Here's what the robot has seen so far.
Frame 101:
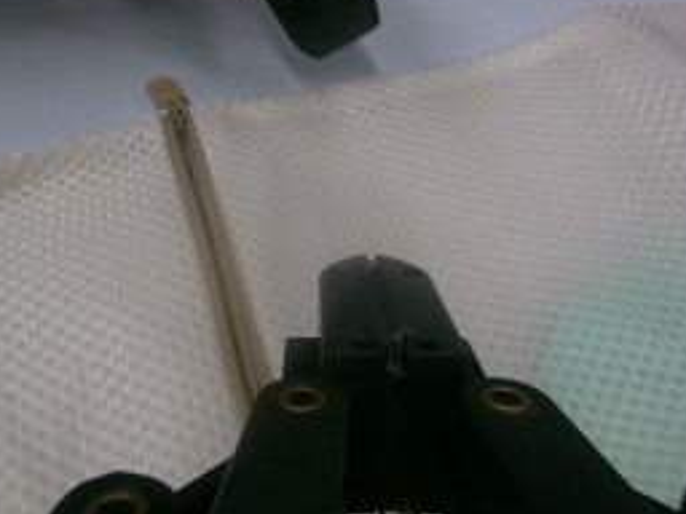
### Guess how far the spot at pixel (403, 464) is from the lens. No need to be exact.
8 centimeters.

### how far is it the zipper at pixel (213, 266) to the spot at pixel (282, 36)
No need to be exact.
11 centimeters.

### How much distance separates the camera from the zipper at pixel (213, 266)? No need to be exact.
16 centimeters.

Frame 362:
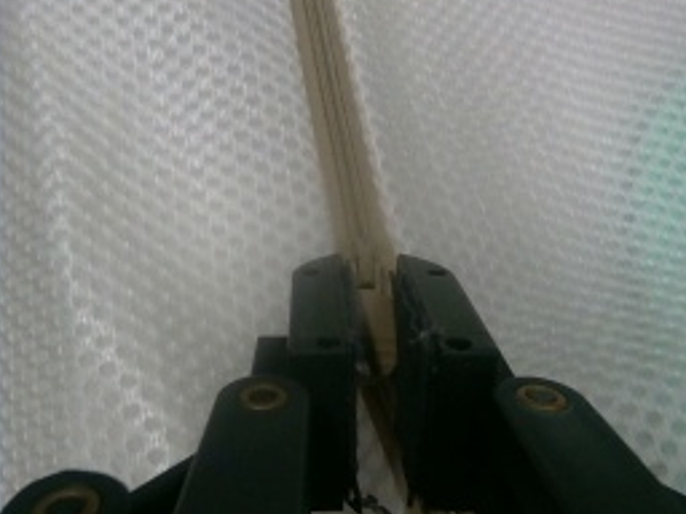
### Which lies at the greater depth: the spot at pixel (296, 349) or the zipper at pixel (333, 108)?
The zipper at pixel (333, 108).

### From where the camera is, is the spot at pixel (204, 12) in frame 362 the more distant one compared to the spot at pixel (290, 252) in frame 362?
Yes.

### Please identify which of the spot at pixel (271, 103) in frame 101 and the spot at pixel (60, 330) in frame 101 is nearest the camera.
The spot at pixel (60, 330) in frame 101.

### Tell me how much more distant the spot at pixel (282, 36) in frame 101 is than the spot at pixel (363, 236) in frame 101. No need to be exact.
5 centimeters.

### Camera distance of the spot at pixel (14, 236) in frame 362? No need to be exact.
12 centimeters.

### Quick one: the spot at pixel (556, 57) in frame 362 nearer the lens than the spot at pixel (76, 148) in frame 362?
No.

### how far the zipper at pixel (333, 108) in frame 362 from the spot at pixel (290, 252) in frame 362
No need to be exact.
4 centimeters.

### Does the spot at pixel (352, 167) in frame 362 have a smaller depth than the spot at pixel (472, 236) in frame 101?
Yes.

